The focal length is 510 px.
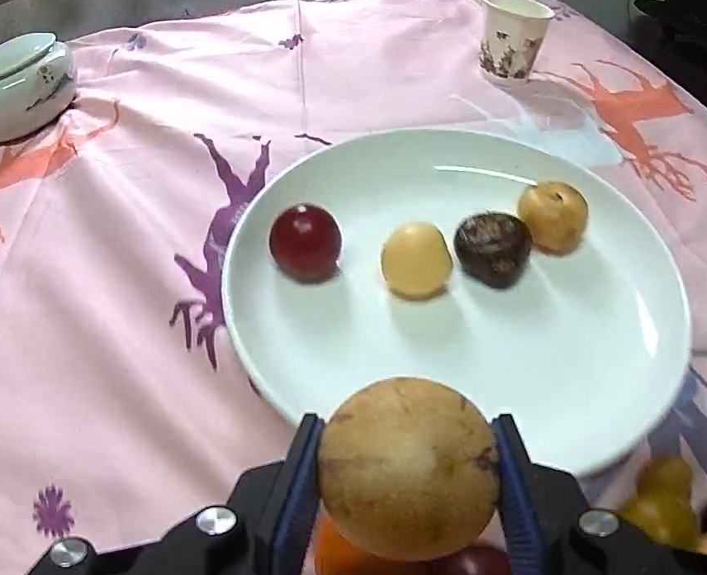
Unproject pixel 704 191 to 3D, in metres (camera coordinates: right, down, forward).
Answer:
(0.294, -0.084, 0.349)

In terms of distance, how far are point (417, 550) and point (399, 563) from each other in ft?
0.255

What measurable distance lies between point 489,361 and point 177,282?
0.179m

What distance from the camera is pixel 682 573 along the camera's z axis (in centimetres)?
6.0

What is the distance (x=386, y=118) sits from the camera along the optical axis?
0.419 meters

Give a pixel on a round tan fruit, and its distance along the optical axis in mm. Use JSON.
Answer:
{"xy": [410, 467], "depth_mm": 93}

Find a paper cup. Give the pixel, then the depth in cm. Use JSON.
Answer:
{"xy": [512, 35], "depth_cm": 42.2}

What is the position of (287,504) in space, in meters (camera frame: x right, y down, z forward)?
(-0.013, 0.039, 0.086)

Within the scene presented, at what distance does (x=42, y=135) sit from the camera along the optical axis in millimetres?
439

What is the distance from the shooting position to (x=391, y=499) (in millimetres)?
92

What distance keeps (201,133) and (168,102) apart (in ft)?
0.325

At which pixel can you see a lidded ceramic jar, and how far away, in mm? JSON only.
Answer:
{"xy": [21, 87], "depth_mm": 404}

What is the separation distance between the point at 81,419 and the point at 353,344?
0.498 ft

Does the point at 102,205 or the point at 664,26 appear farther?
the point at 664,26

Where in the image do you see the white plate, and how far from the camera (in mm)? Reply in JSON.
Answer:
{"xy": [571, 399], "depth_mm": 232}

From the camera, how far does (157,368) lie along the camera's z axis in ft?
0.827

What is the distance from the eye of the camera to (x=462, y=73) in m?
0.476

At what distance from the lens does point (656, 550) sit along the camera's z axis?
61 mm

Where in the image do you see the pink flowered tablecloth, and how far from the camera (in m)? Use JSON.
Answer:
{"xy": [18, 301], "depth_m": 0.288}

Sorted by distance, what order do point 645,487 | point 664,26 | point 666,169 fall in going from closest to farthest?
point 645,487, point 666,169, point 664,26

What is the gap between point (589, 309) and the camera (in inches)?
10.62

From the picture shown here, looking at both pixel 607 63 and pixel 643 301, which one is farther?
pixel 607 63
